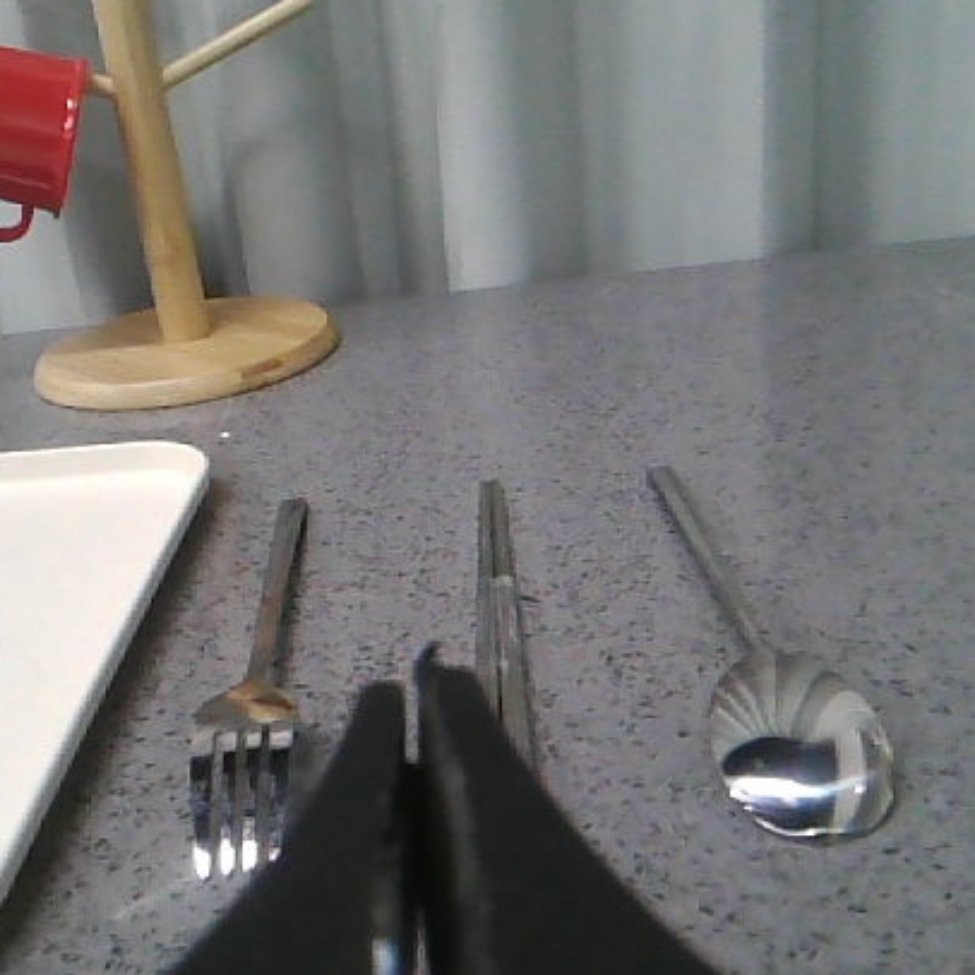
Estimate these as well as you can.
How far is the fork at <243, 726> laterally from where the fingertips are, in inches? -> left: 1.5
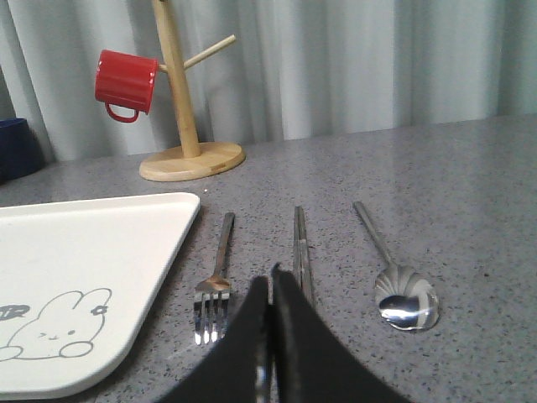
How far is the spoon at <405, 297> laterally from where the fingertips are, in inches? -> right: 3.3
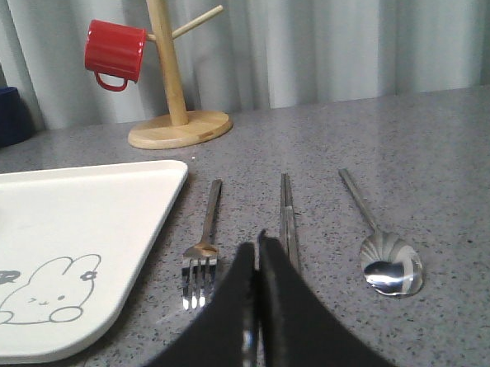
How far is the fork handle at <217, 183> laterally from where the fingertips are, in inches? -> left: 1.6
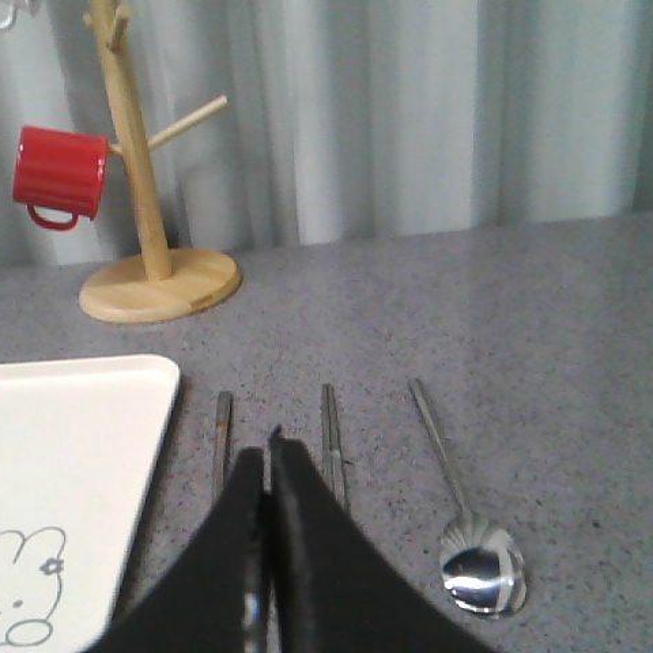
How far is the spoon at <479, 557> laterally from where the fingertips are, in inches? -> right: 3.8
